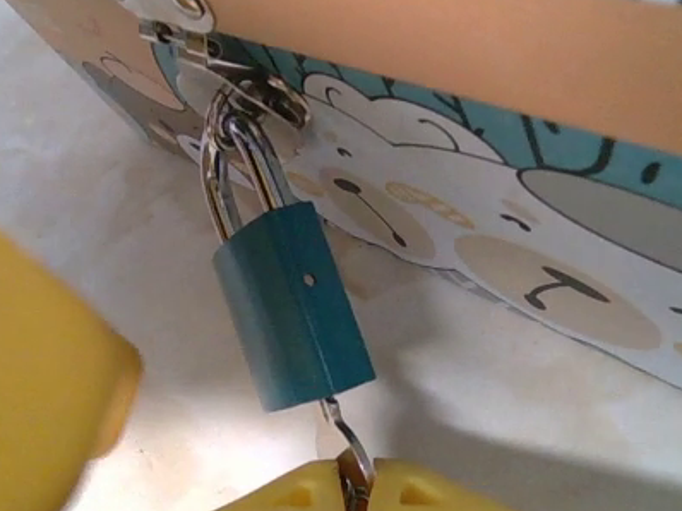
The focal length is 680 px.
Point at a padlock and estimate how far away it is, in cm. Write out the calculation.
Location: (278, 273)
Edge pixels: (216, 101), (322, 398)
Span in the image = sqrt((322 - 216)**2 + (398 - 101)**2) = 315 px
Physical span ~ 4.2 cm
Depth = focal length * physical span / span in the image = 680 * 4.2 / 315 = 9.1 cm
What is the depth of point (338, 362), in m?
0.085
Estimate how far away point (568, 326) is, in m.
0.097
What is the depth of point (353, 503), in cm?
7.9
